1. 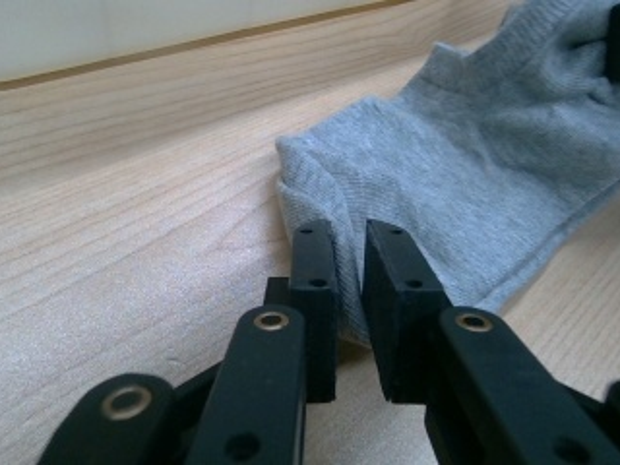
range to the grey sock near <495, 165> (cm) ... 15.3
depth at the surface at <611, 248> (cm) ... 15.8
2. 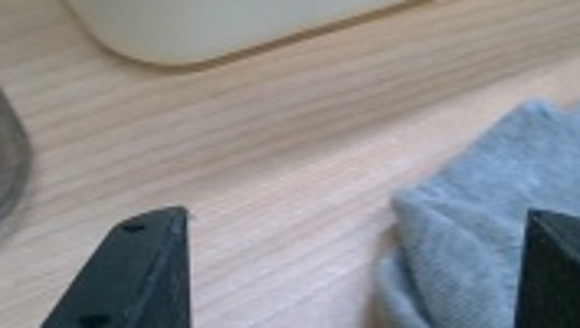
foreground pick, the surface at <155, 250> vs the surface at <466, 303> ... surface at <155, 250>
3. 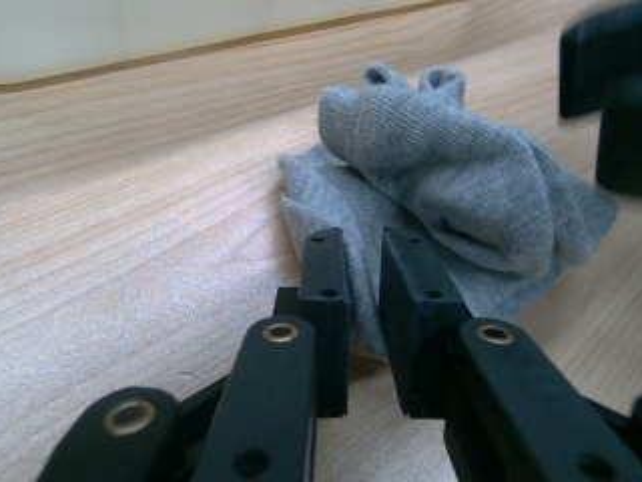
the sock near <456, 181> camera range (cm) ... 9.8
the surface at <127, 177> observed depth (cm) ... 12.4
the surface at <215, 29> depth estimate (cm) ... 15.7
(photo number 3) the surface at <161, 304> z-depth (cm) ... 10.7
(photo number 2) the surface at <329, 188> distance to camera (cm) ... 17.1
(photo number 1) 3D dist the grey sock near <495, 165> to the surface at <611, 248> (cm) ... 5.5
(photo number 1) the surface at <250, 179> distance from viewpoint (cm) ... 13.5
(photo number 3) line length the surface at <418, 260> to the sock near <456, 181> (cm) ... 2.4
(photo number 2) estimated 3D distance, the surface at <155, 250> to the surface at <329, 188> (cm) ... 8.9
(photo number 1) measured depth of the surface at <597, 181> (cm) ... 14.3
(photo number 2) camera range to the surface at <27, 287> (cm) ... 14.0
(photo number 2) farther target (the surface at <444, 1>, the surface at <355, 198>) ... surface at <444, 1>
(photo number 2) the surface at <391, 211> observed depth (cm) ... 16.9
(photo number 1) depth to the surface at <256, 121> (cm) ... 15.0
